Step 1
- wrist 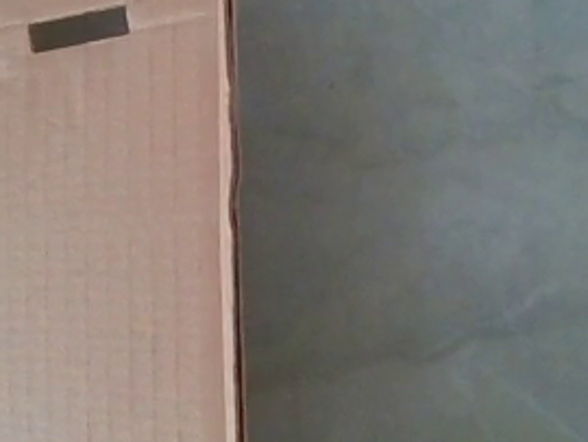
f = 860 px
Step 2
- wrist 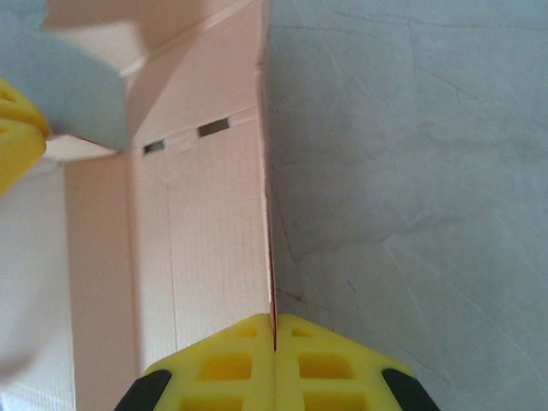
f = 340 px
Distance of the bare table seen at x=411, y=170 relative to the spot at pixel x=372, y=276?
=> 1.7 inches
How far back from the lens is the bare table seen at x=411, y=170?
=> 4.9 inches
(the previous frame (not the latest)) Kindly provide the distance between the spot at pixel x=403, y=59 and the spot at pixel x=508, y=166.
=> 1.0 inches
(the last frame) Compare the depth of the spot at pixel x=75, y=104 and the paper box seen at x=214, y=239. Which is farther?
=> the spot at pixel x=75, y=104
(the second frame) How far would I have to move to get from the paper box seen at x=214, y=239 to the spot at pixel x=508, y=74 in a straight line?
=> 4.8 inches
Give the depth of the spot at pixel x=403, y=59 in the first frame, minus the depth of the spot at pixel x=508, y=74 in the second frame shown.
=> 1.2 inches
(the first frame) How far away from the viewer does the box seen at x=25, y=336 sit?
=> 5.3 inches
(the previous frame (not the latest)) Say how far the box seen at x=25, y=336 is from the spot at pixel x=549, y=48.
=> 3.7 inches
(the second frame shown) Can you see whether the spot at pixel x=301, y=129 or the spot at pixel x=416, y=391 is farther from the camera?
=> the spot at pixel x=301, y=129
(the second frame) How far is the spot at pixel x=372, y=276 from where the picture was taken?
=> 5.1 inches
